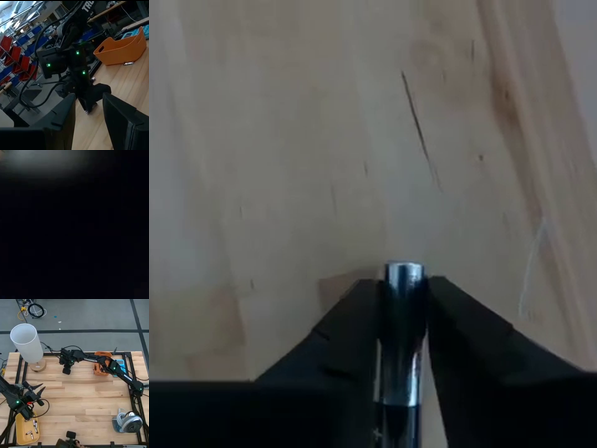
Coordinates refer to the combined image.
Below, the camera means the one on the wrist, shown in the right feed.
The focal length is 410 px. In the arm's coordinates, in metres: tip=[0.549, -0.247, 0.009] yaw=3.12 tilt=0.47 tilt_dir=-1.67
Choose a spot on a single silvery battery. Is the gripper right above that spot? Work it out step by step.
Single silvery battery: at (402, 326)
Going straight down, the gripper lands at: (391, 295)
Gap right in the image ≈ 0.001 m
Gap up in the image ≈ -0.007 m
Image right, in the arm's axes = (cos(yaw), sin(yaw)) = (cos(3.12), sin(3.12)) = (-1.000, 0.022)
Image up, in the arm's axes = (-sin(yaw), cos(yaw)) = (-0.022, -1.000)
Move = gap right × image right + gap up × image up = 0.001 × (-1.000, 0.022) + (-0.007) × (-0.022, -1.000) = (-0.001, 0.007) m
Goal = tip + move = (0.549, -0.247) + (-0.001, 0.007) = (0.548, -0.240) m
Distance to move = √((-0.001)² + 0.007²) = 0.007 m
Lined up (within 0.02 m)? 0.007 < 0.02, so yes
